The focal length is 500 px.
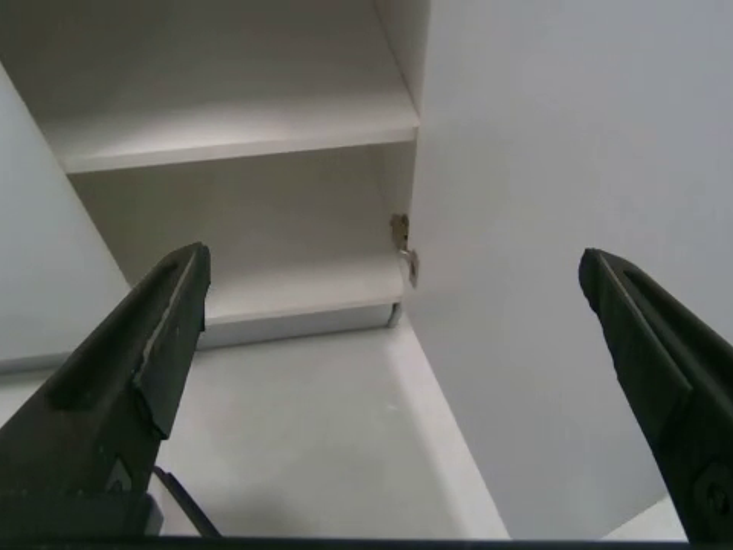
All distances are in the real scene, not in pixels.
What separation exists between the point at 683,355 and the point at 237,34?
66.0cm

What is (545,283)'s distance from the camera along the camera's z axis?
34.0 centimetres

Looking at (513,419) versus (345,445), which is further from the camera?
(345,445)

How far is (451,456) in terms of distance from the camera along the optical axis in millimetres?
667

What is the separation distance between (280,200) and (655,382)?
75.3cm

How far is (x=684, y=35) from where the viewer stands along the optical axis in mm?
202

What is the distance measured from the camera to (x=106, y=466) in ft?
0.24

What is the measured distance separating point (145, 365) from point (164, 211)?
2.532 feet

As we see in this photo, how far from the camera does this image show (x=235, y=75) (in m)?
0.57

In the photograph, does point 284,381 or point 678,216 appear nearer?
point 678,216

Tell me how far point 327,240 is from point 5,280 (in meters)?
0.41

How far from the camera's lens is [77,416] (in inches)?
2.85

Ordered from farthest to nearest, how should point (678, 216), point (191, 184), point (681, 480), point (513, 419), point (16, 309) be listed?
point (191, 184) → point (16, 309) → point (513, 419) → point (678, 216) → point (681, 480)

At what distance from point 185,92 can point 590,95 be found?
0.44 metres

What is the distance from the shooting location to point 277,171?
2.767ft

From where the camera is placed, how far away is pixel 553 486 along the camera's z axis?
40.1 centimetres

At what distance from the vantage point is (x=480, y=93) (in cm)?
36.6

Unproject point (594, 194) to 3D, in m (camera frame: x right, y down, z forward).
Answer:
(0.125, -0.044, 0.274)

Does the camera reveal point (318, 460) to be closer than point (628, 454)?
No

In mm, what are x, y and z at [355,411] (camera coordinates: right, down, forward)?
(-17, 195, 709)

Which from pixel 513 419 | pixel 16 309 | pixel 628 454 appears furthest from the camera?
pixel 16 309

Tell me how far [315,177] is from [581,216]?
60.0 centimetres

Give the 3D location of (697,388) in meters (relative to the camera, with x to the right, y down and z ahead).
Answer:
(0.054, 0.019, 0.082)
